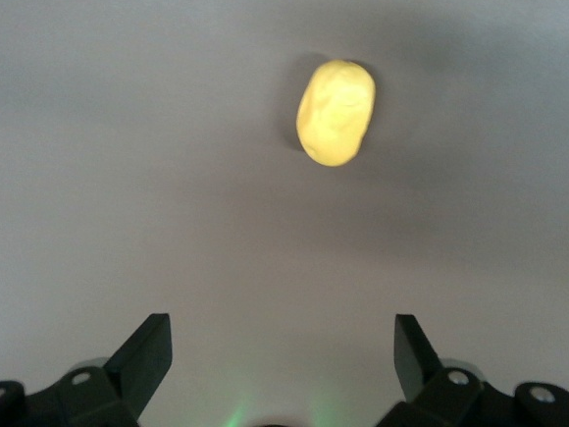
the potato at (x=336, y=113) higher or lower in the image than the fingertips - higher
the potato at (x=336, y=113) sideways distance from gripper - right: 1.3 inches
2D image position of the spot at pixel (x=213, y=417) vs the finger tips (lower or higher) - lower
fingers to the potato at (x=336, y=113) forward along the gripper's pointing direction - 5.2 inches
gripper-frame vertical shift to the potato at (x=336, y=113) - up: 4.4 inches
